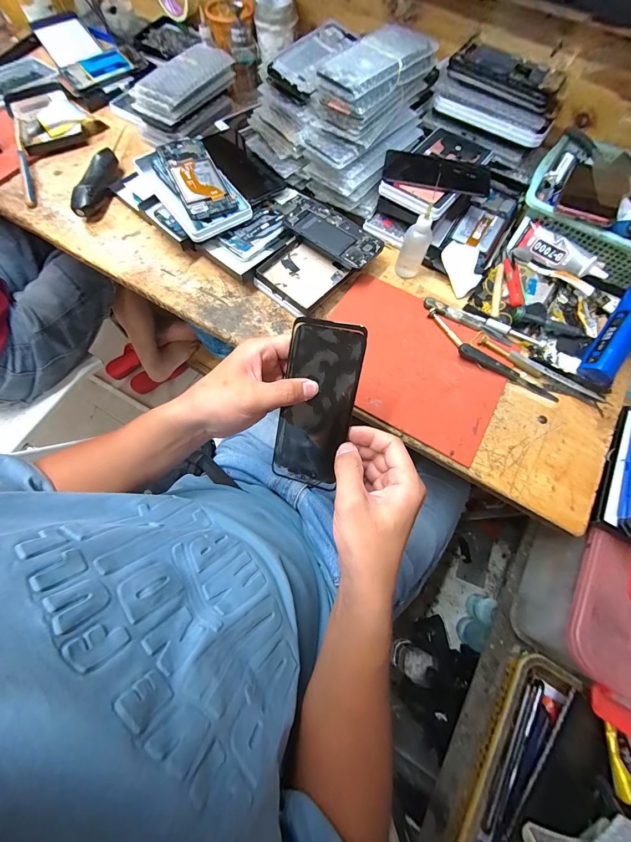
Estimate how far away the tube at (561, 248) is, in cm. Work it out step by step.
Opposite edges: (515, 231), (607, 278)
Real size across the view: about 15.5 cm
Size in the image = sqrt((607 - 515)^2 + (278 - 231)^2) = 103 px
Focal length: about 320 px
Distance = focal length * real size / size in the image = 320 * 15.5 / 103 = 48.2 cm
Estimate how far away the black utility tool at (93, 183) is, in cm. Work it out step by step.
Opposite edges: (114, 154), (77, 215)
Real size across the view: about 12.1 cm
Size in the image = sqrt((114 - 77)^2 + (215 - 154)^2) = 71 px
Distance = focal length * real size / size in the image = 320 * 12.1 / 71 = 54.5 cm
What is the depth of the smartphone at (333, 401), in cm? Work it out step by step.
Opposite edges: (332, 321), (305, 484)
Real size across the view: about 15.8 cm
Size in the image = sqrt((332 - 305)^2 + (484 - 321)^2) = 165 px
Distance = focal length * real size / size in the image = 320 * 15.8 / 165 = 30.6 cm
